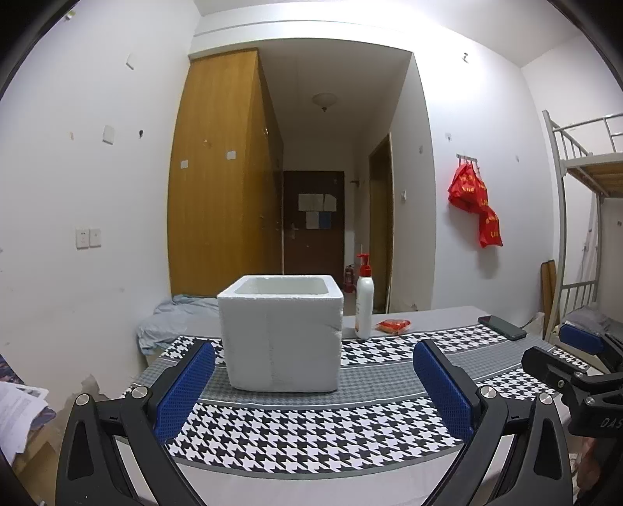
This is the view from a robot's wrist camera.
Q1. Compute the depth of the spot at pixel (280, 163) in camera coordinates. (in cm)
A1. 355.0

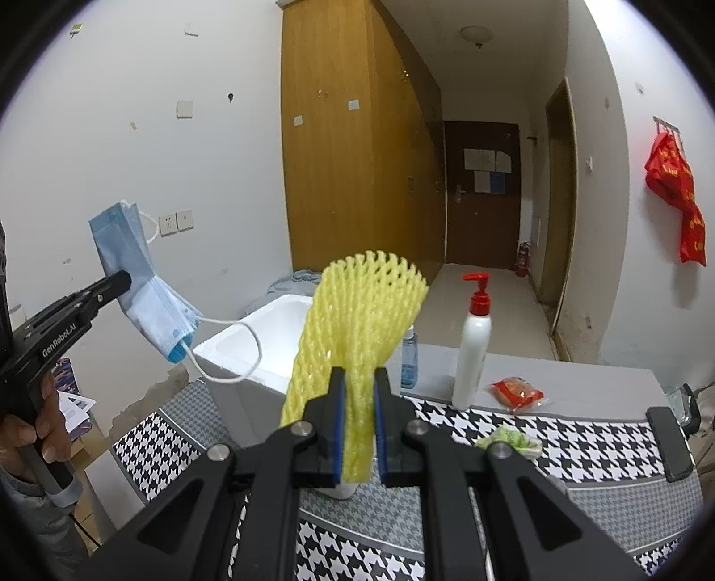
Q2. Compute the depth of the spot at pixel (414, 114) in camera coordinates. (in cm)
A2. 183.9

